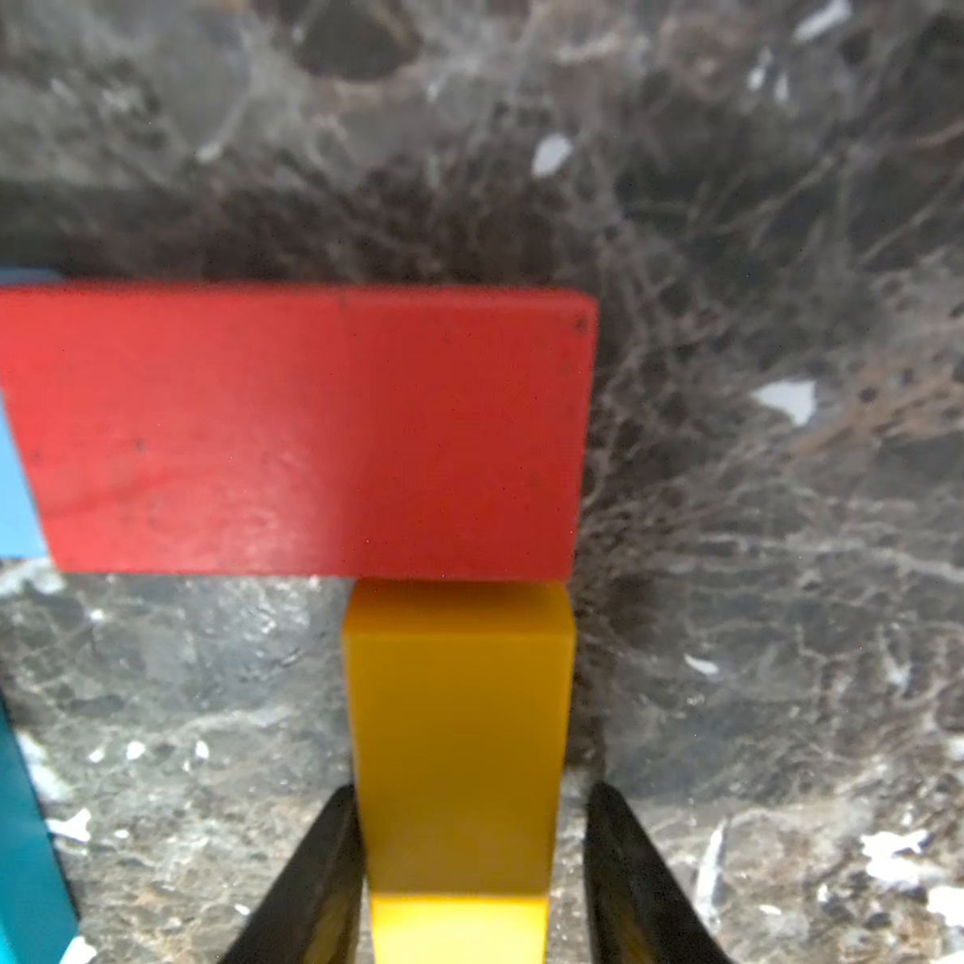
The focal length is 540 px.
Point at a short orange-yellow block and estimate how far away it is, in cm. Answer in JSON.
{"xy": [460, 710], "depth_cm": 6.9}
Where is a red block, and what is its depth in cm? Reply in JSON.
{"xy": [292, 435], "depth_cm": 5.5}
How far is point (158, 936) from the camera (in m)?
0.11
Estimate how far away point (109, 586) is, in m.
0.08
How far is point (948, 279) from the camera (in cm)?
6.3
